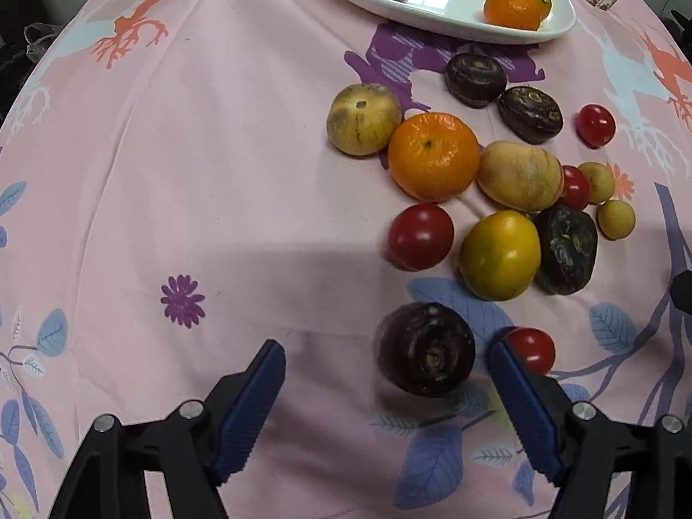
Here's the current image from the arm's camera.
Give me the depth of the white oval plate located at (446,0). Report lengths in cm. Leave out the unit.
23.0
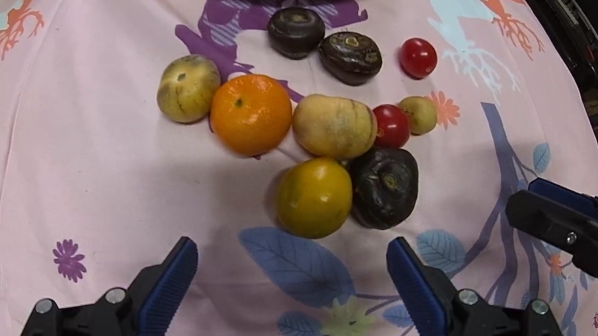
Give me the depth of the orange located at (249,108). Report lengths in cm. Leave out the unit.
13.6
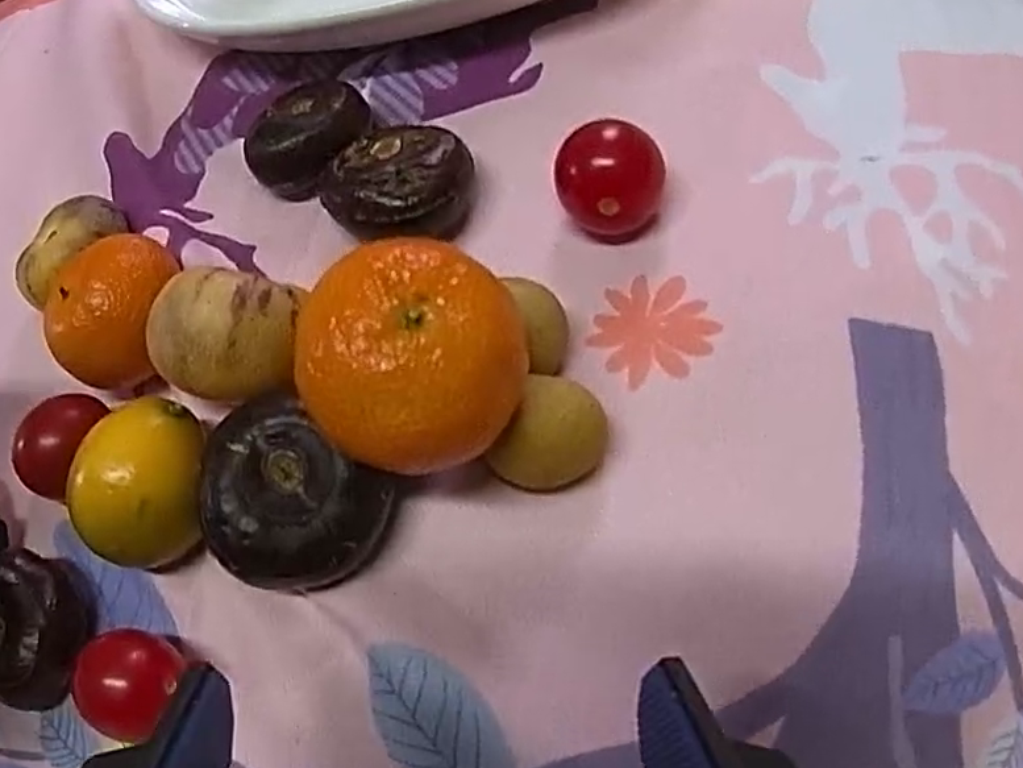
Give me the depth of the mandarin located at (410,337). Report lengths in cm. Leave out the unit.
14.5
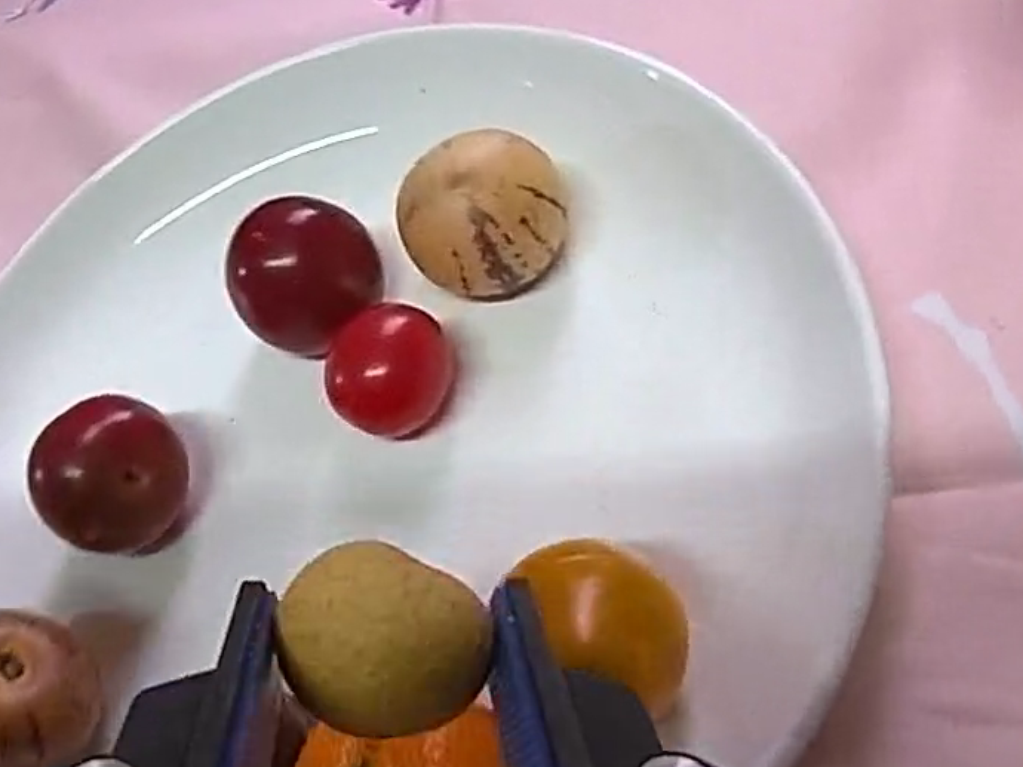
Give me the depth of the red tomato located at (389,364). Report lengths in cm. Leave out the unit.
20.5
